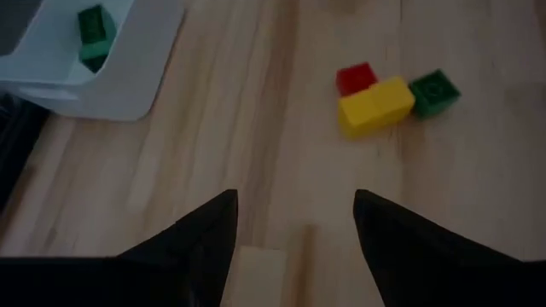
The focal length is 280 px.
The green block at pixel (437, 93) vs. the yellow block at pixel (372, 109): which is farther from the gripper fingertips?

the green block

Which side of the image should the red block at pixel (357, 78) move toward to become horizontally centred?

left

